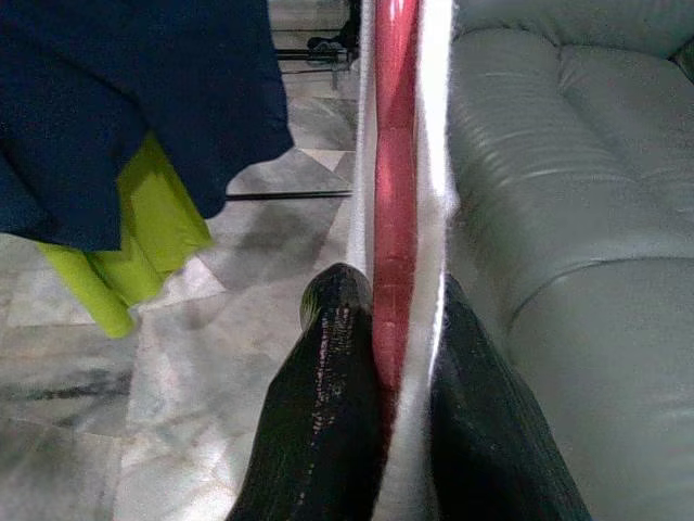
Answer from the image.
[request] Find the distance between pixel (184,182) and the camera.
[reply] About 56.2cm from the camera.
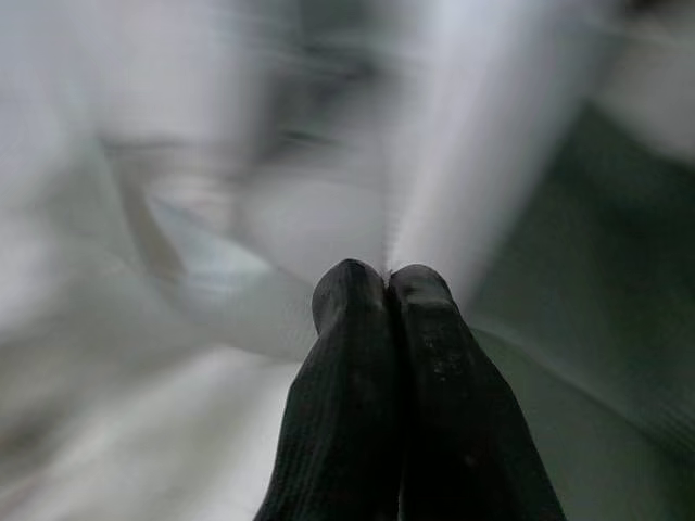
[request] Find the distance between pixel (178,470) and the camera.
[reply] About 80.9cm from the camera.
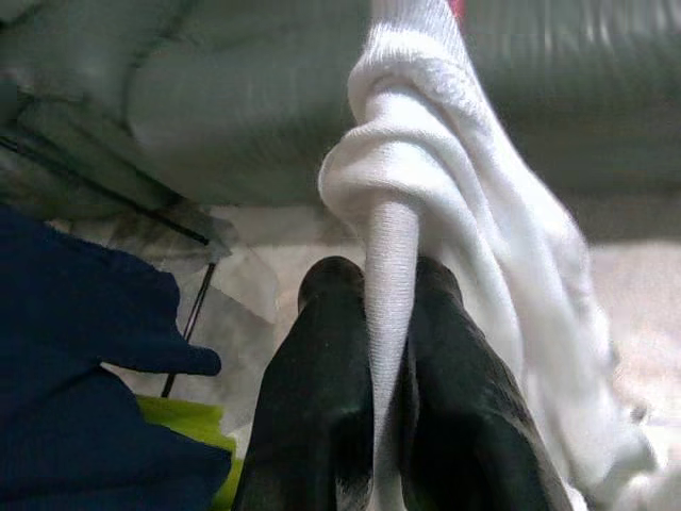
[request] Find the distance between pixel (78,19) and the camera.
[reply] About 80.8cm from the camera.
